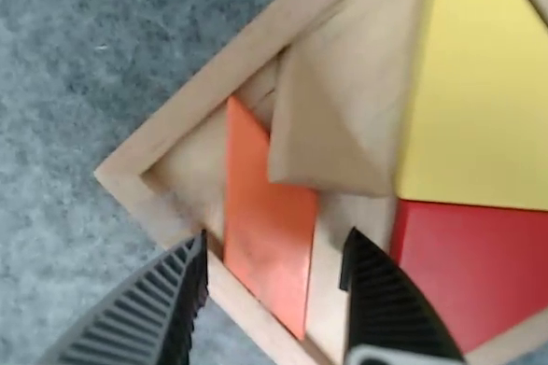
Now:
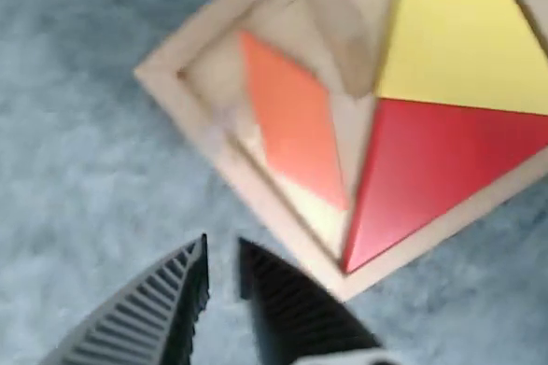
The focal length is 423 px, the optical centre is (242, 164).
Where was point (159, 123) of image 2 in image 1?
[126, 227]
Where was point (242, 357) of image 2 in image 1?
out of view
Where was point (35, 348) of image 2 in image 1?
out of view
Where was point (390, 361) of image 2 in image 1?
on the gripper
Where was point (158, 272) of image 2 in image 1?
on the gripper
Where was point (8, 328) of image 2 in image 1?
out of view
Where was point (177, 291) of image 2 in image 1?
on the gripper
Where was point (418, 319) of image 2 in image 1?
out of view
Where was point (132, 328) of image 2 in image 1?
on the gripper
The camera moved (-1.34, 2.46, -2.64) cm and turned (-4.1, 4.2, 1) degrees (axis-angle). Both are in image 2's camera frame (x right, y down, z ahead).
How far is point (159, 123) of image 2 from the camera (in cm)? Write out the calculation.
Match in image 1: (126, 227)
Lens distortion: small
Corrected for the turn = (126, 227) rotated by (4.1, -4.2, -1) degrees = (94, 200)
Parallax in y = 200 - 123 = 77 px
Pixels from centre = 200 - 164 = 36 px
Depth = (focal length × move down - pixels from centre × move ahead) / parallax = (423 × 2.46 - 36 × (-2.64)) / 77 = (1040.58 - (-95.04)) / 77 = 1135.62 / 77 = 14.7 cm
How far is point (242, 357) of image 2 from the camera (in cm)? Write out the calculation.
Match in image 1: out of view, so can't triangulate
Depth ≈ 19.7 cm
